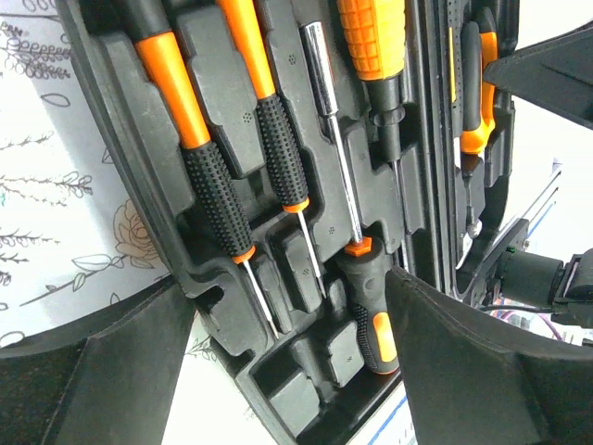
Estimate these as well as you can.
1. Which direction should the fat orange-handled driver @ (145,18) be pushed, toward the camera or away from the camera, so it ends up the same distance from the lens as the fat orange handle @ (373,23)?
away from the camera
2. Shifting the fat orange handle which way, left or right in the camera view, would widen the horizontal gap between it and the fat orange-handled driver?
right
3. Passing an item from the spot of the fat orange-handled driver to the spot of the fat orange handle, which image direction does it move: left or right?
right
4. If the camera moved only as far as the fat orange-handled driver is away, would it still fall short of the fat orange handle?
yes
